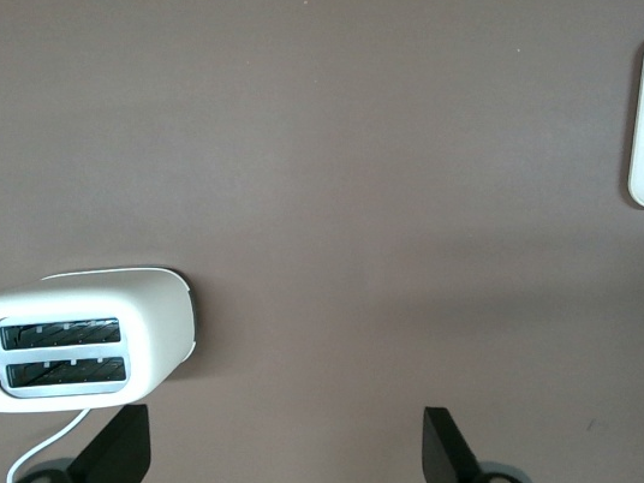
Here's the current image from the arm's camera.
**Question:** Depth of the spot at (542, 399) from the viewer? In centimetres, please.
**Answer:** 63

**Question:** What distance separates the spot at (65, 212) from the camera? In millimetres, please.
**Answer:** 617

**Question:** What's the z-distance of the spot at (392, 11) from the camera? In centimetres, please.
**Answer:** 60

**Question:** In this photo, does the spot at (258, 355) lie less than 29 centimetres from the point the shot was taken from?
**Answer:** No

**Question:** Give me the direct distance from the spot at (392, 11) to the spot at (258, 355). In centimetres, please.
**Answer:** 48

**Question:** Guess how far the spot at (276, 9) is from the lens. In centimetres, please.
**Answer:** 60

